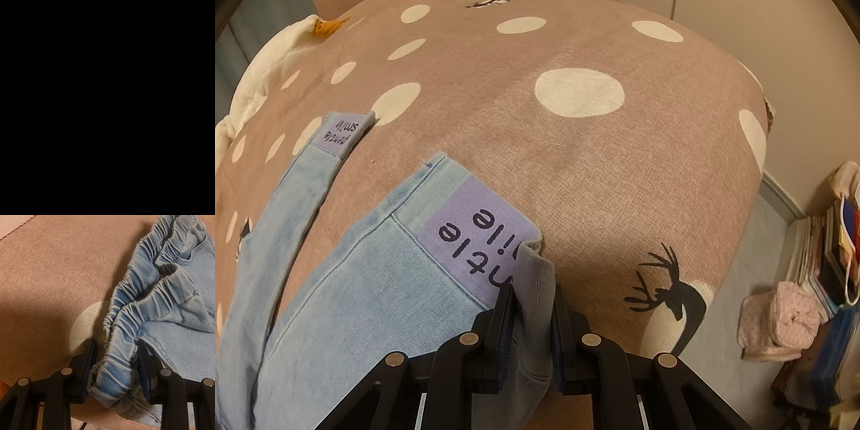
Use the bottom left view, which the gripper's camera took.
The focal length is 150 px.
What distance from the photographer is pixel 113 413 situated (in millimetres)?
114

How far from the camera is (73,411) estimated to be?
4.08 inches

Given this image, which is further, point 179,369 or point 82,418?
point 179,369

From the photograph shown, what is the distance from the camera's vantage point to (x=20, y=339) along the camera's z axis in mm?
94

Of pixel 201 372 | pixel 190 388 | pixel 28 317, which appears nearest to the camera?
pixel 190 388

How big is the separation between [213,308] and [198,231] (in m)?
0.112

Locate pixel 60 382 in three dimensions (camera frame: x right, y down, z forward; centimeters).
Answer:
(-2.6, 3.3, 7.1)

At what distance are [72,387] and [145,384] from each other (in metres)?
0.041

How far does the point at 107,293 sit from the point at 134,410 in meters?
0.099

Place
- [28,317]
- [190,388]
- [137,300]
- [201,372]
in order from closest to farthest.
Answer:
[190,388] → [28,317] → [137,300] → [201,372]

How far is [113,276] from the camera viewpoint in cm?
13.2

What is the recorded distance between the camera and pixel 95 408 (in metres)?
0.109

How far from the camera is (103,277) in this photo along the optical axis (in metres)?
0.128

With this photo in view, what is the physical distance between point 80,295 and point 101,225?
95 millimetres

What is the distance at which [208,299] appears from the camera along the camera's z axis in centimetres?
17.3

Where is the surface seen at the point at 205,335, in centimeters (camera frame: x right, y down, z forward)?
(13.0, 2.1, 16.4)

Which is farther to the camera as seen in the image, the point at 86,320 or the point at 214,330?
the point at 214,330

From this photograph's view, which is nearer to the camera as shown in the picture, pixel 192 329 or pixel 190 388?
pixel 190 388

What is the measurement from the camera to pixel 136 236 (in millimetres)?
160

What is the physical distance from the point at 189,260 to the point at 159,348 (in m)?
0.133

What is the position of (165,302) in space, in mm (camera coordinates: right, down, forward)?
(49, -16, 115)

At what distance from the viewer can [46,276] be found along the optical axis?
10.8cm

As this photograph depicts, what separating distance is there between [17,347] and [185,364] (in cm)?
16.3
